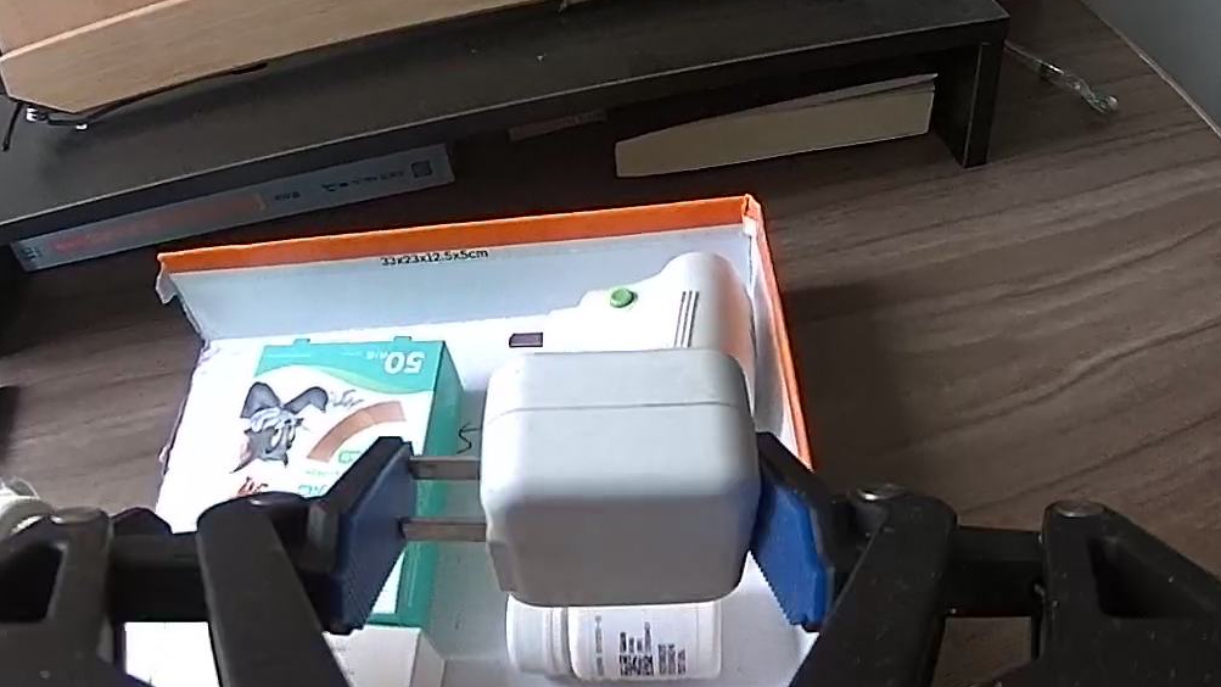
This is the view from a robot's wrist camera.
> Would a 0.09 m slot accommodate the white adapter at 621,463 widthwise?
Yep.
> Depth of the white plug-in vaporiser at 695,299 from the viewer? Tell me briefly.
Close to 0.270 m.
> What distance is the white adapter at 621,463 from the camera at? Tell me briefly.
The depth is 0.112 m.
